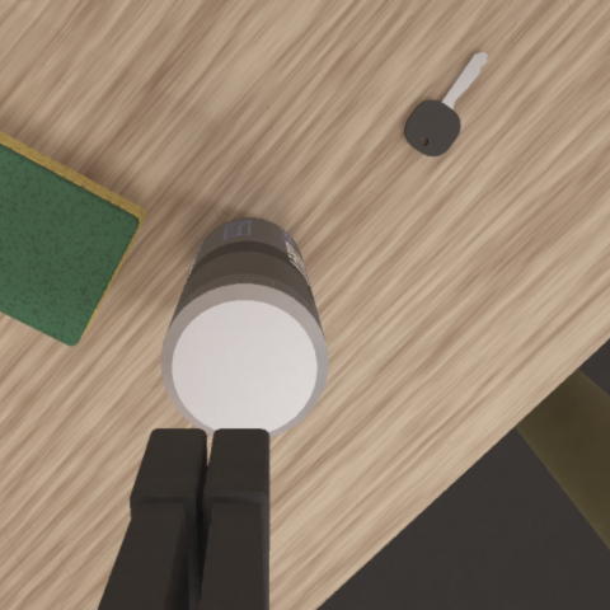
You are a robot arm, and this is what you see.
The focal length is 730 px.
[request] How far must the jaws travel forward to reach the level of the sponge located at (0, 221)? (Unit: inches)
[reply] roughly 8 in
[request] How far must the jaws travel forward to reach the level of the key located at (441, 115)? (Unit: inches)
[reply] roughly 10 in
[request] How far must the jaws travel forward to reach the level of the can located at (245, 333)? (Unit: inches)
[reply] roughly 4 in
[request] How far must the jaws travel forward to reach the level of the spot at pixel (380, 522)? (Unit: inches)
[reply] roughly 9 in
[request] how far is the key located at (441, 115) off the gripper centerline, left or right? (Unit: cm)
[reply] 9 cm to the right
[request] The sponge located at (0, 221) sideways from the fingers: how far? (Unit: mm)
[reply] 109 mm to the left
